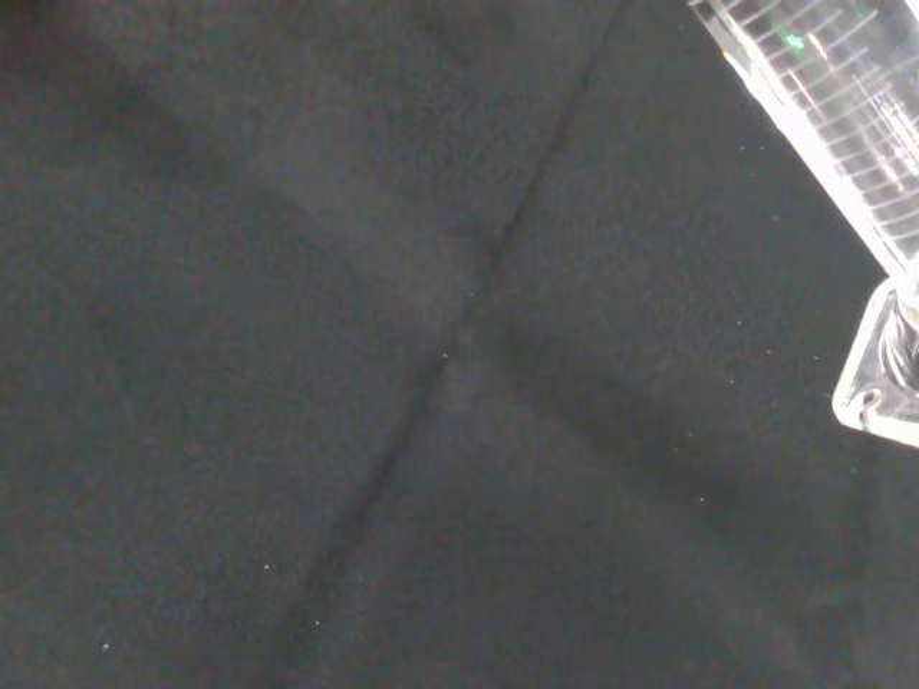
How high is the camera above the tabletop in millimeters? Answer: 236 mm
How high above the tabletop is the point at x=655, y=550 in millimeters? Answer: 0 mm
